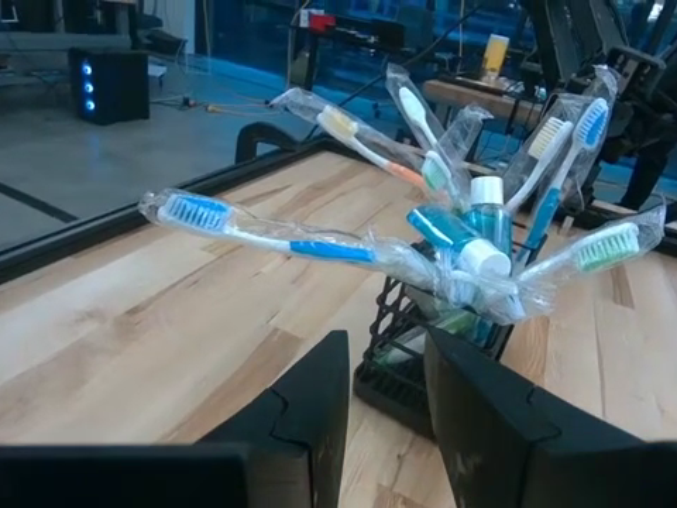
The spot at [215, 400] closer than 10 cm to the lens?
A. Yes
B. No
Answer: B
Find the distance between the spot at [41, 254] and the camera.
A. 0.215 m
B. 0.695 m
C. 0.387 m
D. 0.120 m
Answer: C
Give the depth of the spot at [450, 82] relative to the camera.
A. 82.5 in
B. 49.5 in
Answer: A
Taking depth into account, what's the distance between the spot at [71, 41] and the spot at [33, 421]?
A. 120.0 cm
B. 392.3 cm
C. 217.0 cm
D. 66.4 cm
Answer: B
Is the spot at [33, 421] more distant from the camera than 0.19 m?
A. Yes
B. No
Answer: A
